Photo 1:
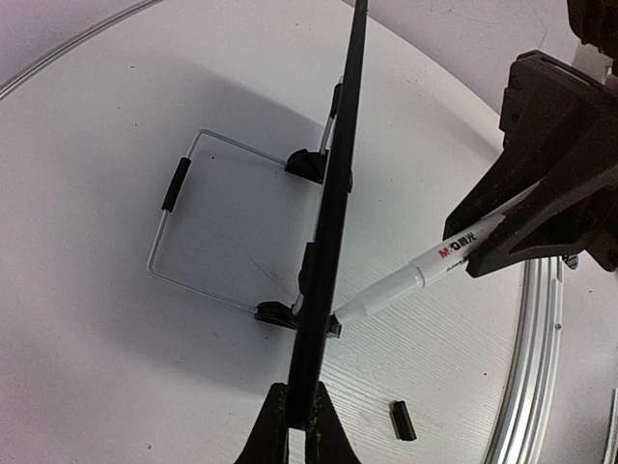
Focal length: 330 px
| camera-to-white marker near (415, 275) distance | 4 inches |
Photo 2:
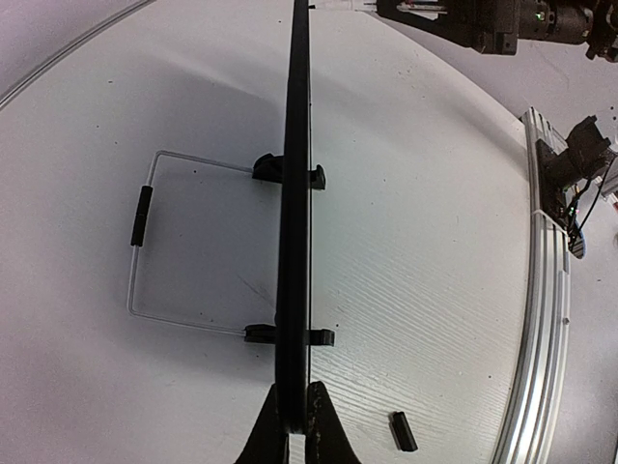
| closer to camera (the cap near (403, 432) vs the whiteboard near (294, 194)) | the whiteboard |
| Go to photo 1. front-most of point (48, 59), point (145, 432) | point (145, 432) |
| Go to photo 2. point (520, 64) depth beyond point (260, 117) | 6 inches |
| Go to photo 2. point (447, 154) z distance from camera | 17 inches |
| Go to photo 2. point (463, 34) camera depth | 8 inches |
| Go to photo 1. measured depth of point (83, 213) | 10 inches |
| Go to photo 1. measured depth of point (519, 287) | 16 inches |
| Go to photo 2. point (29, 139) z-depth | 10 inches |
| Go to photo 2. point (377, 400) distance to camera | 10 inches |
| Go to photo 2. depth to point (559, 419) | 12 inches |
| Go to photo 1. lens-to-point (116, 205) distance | 10 inches |
